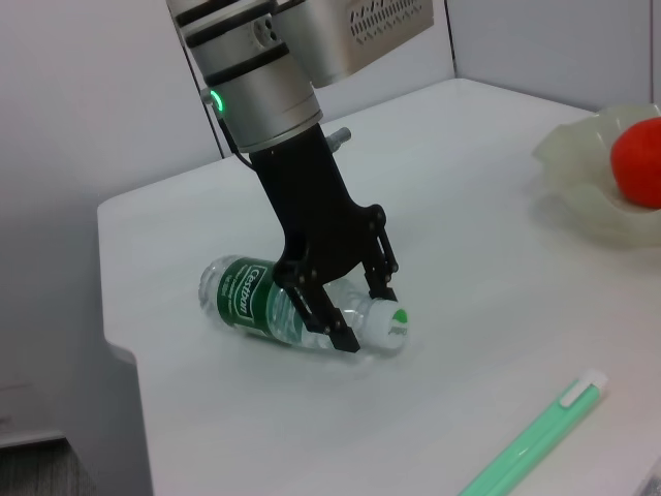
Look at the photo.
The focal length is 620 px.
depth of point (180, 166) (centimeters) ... 94
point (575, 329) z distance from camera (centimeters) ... 43
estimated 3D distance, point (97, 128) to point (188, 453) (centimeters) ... 61
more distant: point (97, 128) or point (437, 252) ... point (97, 128)
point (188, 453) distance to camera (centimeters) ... 41
